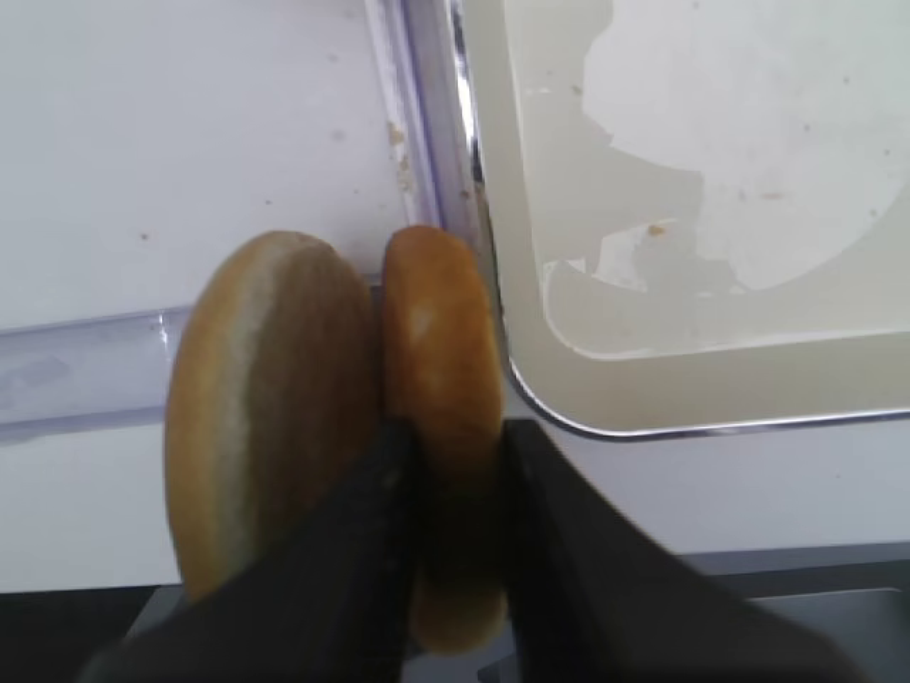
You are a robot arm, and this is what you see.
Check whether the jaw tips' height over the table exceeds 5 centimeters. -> Yes
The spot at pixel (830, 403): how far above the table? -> Around 2.3 centimeters
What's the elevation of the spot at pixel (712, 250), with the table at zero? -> Around 0.0 centimeters
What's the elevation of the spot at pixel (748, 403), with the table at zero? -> Around 2.1 centimeters
